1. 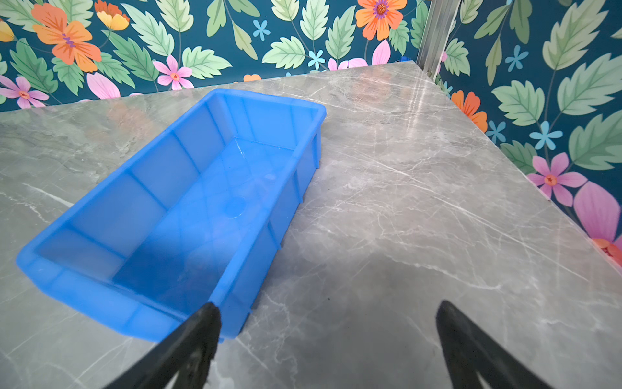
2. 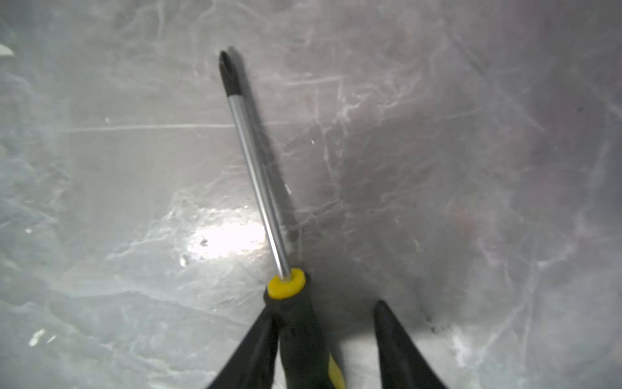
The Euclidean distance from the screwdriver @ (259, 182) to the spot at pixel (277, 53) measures 3.9 cm.
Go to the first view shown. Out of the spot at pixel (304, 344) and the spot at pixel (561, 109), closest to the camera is the spot at pixel (304, 344).
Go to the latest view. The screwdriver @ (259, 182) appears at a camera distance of 7.4 cm.
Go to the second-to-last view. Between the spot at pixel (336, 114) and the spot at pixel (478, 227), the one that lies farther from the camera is the spot at pixel (336, 114).
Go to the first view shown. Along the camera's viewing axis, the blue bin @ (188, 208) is 21.5 cm out.
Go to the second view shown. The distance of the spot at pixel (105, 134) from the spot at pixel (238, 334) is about 8.9 cm.
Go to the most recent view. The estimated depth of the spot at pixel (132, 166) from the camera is 7.8 cm.
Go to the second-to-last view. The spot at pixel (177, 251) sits 18.8 cm from the camera.
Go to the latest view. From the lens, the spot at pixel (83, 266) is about 8.8 cm away.
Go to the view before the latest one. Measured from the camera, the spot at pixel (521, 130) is 27.4 cm away.
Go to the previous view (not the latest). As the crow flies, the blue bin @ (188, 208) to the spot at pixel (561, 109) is 40.3 cm.
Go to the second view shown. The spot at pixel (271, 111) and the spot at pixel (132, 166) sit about 5.4 cm from each other.
